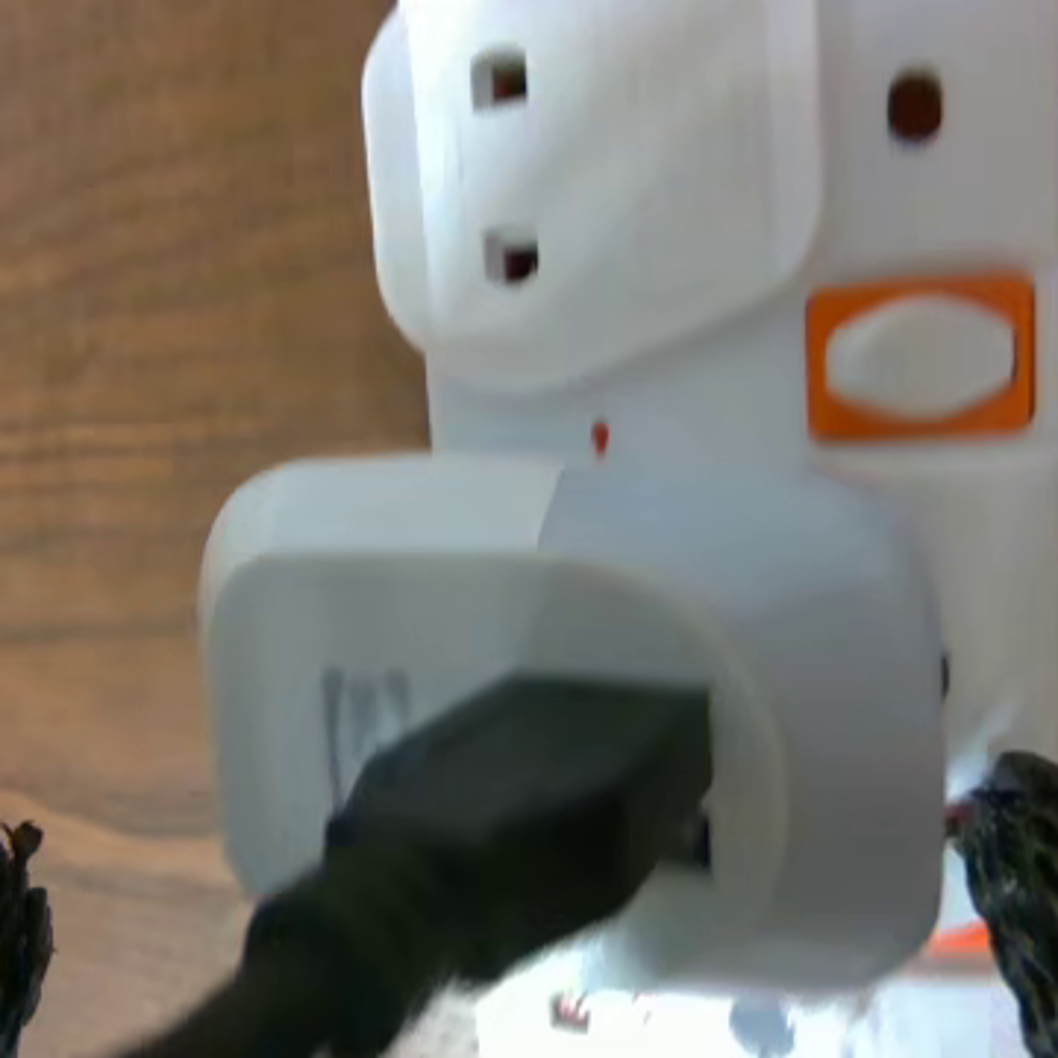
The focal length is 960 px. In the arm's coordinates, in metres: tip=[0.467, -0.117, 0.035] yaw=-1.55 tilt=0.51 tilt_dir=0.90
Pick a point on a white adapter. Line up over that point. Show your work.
White adapter: at (415, 574)
Going straight down, the gripper lands at: (591, 734)
Gap right in the picture ~ 0.002 m
Gap up in the picture ~ 0.032 m
Picture right, in the arm's axes = (cos(yaw), sin(yaw)) = (cos(-1.55), sin(-1.55)) = (0.021, -1.000)
Picture up, in the arm's axes = (-sin(yaw), cos(yaw)) = (1.000, 0.021)
Move = gap right * picture right + gap up * picture up = 0.002 * (0.021, -1.000) + 0.032 * (1.000, 0.021) = (0.032, -0.001) m
New position = tip + move = (0.467, -0.117) + (0.032, -0.001) = (0.499, -0.118) m
Length of the move = sqrt(0.032**2 + (-0.001)**2) = 0.032 m
Lined up to begin with (within 0.02 m)? 0.032 >= 0.02, so no
